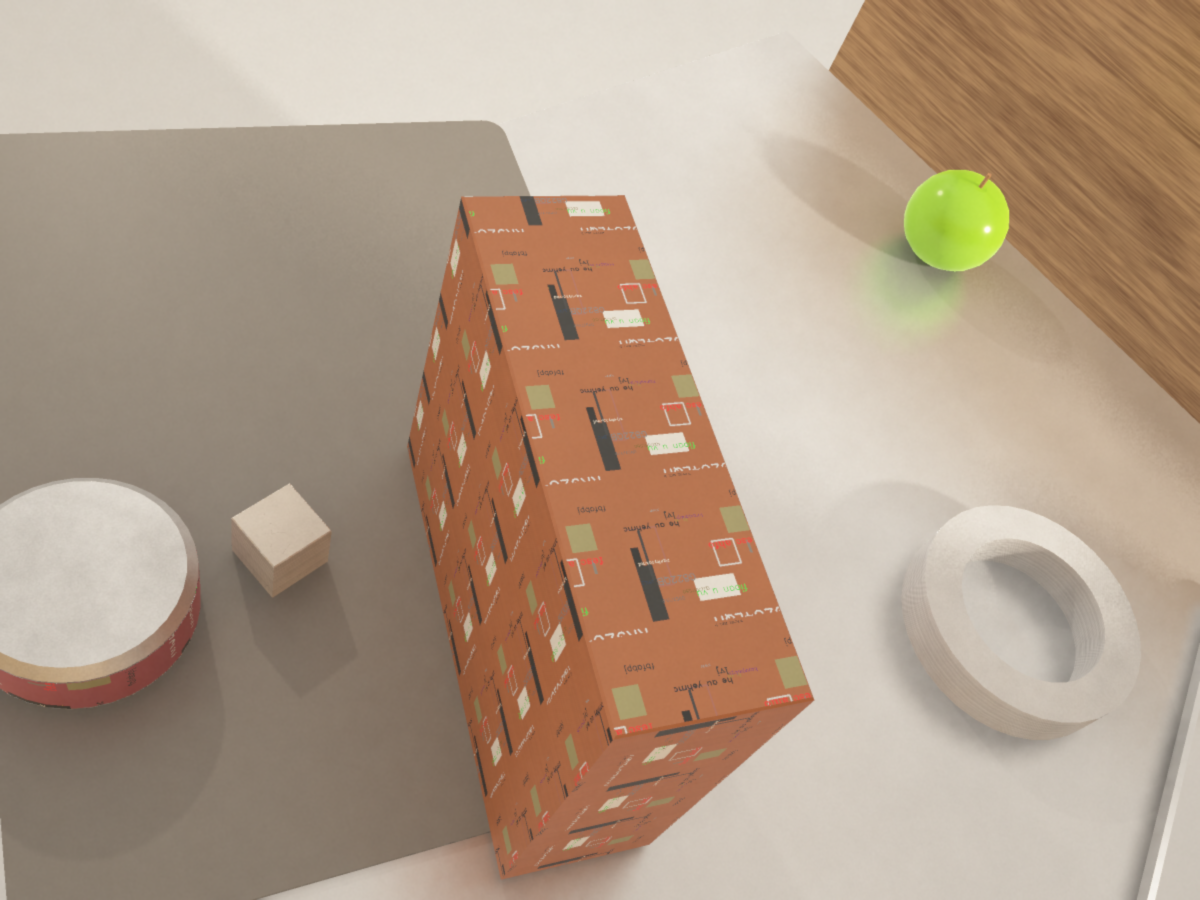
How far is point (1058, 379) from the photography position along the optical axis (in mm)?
669

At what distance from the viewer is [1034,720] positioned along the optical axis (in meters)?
0.508

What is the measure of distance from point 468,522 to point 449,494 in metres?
0.029

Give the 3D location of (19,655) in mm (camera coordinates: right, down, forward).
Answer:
(-204, 72, 393)

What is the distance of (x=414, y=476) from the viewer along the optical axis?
1.679 ft

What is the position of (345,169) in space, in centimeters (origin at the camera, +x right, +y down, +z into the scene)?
(-13.9, -15.3, 60.9)

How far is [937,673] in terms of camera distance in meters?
0.526

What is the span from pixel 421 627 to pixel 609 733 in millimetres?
193

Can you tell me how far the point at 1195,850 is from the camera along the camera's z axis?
1.649 ft

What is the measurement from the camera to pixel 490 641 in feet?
1.342

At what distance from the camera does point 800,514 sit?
0.563 meters

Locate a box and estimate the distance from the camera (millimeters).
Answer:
(586, 539), 328 millimeters

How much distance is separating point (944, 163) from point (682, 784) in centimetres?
64.5

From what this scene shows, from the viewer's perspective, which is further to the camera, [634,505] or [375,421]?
[375,421]

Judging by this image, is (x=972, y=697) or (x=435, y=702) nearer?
(x=435, y=702)

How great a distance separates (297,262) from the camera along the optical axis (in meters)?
0.565

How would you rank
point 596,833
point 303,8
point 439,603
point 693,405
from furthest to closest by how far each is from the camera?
point 303,8
point 439,603
point 596,833
point 693,405

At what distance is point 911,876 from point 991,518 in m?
0.183
